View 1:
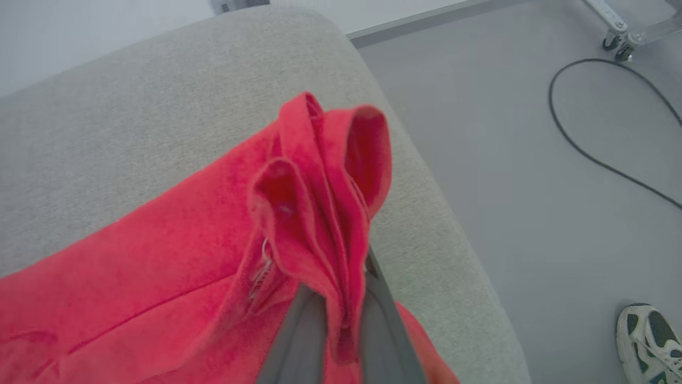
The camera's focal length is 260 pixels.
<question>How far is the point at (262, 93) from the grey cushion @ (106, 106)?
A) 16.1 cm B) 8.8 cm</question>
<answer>A</answer>
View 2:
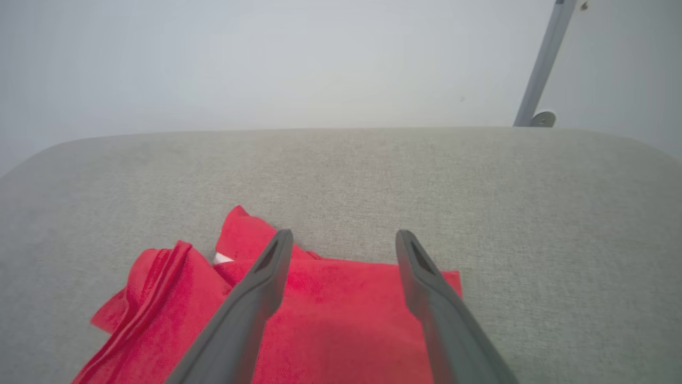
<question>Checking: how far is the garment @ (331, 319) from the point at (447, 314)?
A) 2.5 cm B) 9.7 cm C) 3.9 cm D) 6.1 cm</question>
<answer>B</answer>
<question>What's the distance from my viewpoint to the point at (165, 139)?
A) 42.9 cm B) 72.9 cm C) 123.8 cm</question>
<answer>A</answer>
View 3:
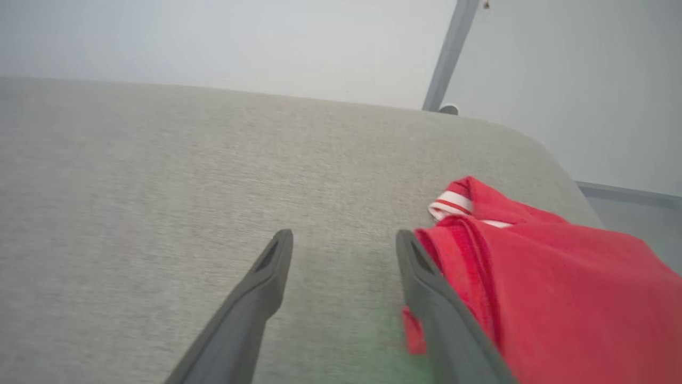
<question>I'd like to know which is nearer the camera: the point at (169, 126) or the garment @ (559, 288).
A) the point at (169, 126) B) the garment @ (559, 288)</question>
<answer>B</answer>
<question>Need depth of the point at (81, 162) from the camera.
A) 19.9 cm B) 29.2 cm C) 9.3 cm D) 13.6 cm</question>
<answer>A</answer>
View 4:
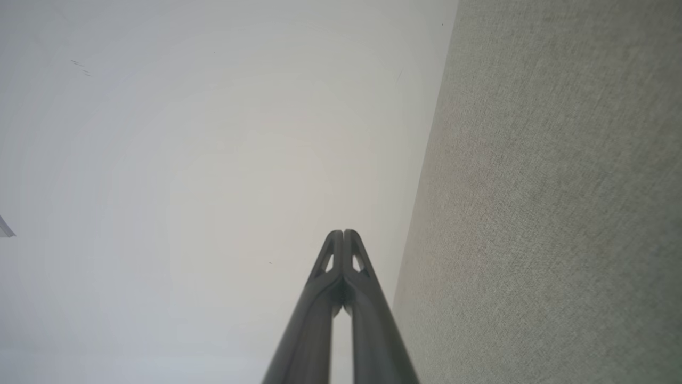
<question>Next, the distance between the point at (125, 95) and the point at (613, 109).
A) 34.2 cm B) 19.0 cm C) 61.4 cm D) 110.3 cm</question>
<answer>C</answer>
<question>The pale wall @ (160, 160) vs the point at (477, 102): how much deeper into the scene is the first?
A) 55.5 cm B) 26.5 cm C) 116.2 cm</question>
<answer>B</answer>
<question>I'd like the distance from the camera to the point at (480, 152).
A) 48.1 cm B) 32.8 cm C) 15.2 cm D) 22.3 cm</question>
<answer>D</answer>
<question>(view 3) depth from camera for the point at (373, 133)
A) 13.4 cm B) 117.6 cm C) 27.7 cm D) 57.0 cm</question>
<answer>C</answer>
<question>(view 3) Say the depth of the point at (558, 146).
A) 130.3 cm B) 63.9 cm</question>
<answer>B</answer>
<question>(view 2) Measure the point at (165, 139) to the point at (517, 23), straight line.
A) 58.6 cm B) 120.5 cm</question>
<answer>A</answer>
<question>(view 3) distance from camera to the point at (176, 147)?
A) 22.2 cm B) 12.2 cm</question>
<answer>A</answer>
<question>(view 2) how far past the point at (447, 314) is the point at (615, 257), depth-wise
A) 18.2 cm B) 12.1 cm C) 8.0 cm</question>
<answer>B</answer>
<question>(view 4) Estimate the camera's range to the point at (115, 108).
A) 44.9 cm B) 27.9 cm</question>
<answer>A</answer>
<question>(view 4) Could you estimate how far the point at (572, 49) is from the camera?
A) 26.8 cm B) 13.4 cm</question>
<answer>B</answer>
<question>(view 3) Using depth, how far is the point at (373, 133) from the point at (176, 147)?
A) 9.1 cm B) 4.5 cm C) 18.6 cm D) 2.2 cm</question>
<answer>C</answer>
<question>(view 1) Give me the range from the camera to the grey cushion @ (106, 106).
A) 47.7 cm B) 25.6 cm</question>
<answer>B</answer>
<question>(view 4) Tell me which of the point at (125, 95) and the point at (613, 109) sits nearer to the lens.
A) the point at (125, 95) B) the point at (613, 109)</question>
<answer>B</answer>
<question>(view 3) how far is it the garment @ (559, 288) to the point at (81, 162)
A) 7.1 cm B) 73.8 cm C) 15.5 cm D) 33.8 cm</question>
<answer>D</answer>
